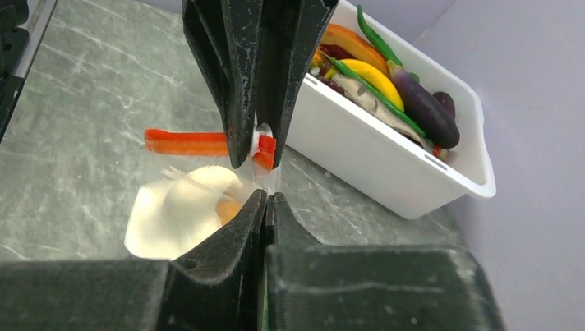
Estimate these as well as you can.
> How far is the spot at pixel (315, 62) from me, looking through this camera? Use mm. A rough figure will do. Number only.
589
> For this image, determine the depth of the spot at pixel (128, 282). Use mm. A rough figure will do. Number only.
33
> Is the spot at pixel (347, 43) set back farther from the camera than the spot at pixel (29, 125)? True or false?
True
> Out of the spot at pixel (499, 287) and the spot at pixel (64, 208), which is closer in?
spot at pixel (64, 208)
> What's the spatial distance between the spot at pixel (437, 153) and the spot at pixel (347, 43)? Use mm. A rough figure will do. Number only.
262
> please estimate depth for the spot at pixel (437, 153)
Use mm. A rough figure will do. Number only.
614
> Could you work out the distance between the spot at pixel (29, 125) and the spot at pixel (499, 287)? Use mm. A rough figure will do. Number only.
718
